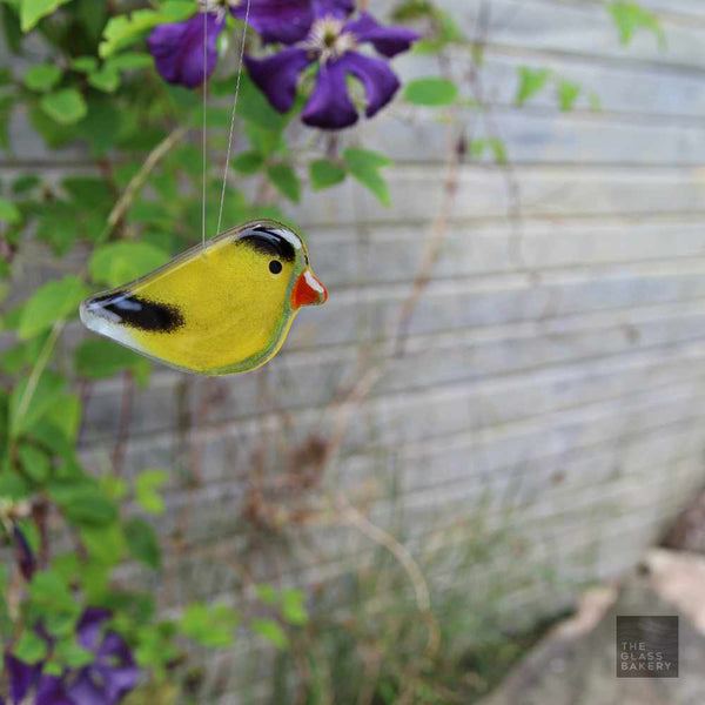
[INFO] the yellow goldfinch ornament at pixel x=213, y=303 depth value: 417 millimetres
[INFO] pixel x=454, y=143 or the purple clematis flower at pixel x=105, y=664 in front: the purple clematis flower at pixel x=105, y=664
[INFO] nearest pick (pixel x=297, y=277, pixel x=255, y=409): pixel x=297, y=277
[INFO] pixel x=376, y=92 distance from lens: 594 millimetres
